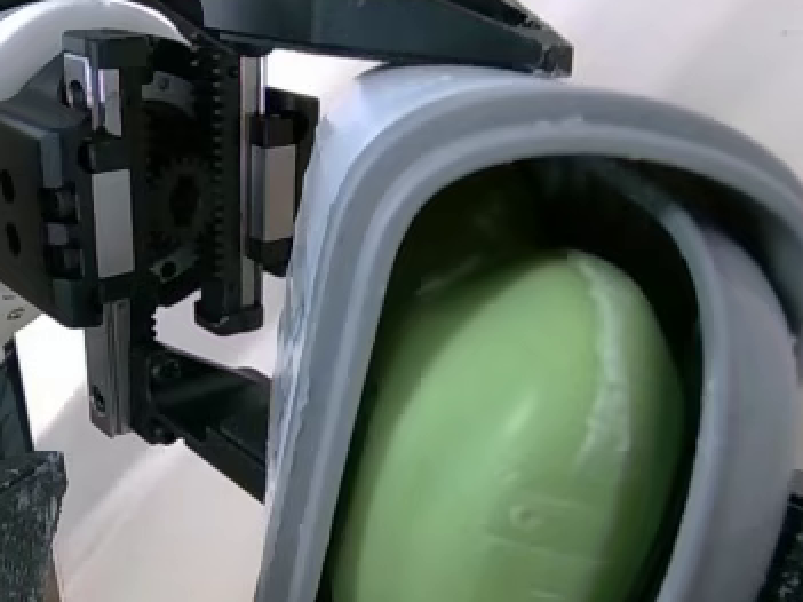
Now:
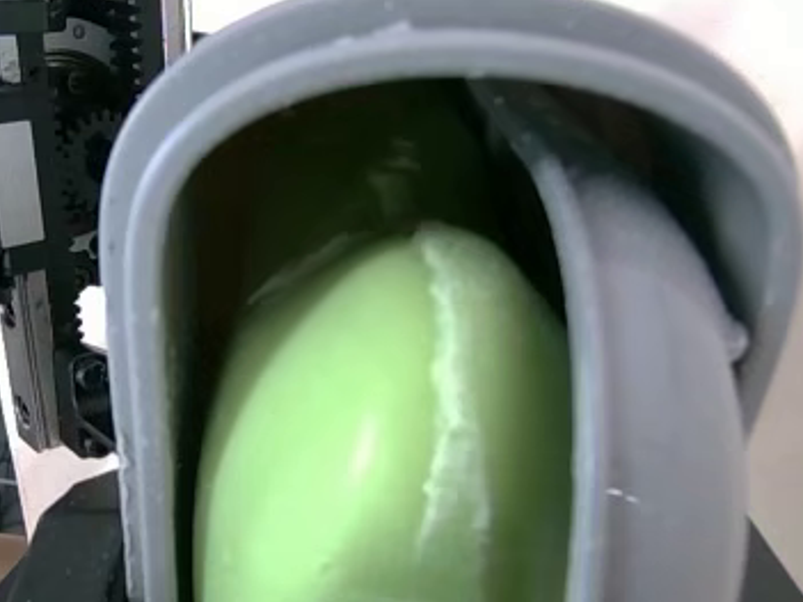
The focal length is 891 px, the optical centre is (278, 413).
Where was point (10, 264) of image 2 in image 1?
[104, 291]
